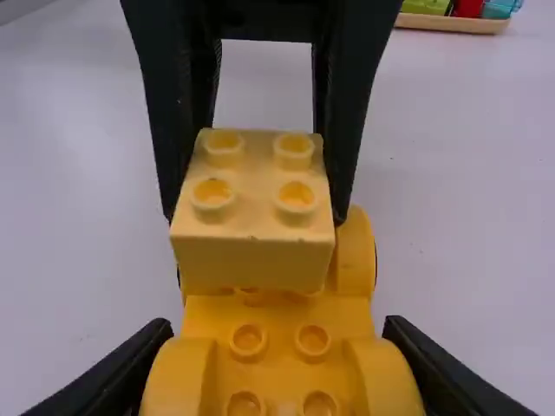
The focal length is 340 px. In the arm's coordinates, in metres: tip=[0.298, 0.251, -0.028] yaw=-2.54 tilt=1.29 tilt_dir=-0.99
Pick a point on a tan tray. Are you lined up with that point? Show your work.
Tan tray: at (408, 21)
Going straight down, the gripper lands at: (281, 336)
Error right in the picture ≈ 0.134 m
Error up in the picture ≈ 0.344 m
Picture right, in the arm's axes = (cos(yaw), sin(yaw)) = (cos(-2.54), sin(-2.54)) = (-0.824, -0.566)
Picture up, in the arm's axes = (-sin(yaw), cos(yaw)) = (0.566, -0.824)
Move = error right × picture right + error up × picture up = 0.134 × (-0.824, -0.566) + 0.344 × (0.566, -0.824) = (0.084, -0.359) m
Target = tip + move = (0.298, 0.251) + (0.084, -0.359) = (0.382, -0.108) m
Length of the move = √(0.084² + (-0.359)²) = 0.369 m
Lined up (within 0.02 m)? 0.369 ≥ 0.02, so no
